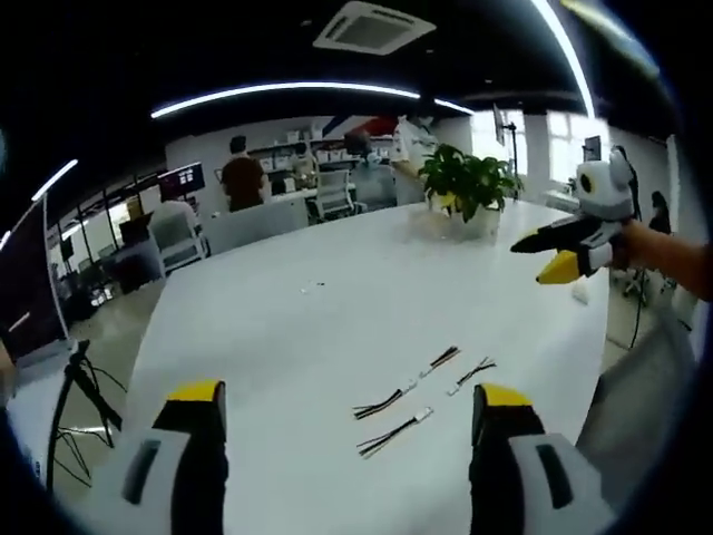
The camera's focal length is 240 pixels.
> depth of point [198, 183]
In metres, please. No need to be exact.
2.5 m, roughly.
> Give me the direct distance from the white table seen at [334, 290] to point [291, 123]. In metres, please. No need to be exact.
My estimate is 5.9 m.
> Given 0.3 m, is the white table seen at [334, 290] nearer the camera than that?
No
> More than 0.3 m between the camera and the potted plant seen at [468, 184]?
Yes
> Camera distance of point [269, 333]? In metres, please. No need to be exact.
I'd estimate 0.4 m.
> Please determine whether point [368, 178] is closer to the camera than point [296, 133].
Yes
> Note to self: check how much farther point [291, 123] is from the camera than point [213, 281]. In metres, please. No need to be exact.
About 4.1 m.
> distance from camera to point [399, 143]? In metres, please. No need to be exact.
1.4 m.
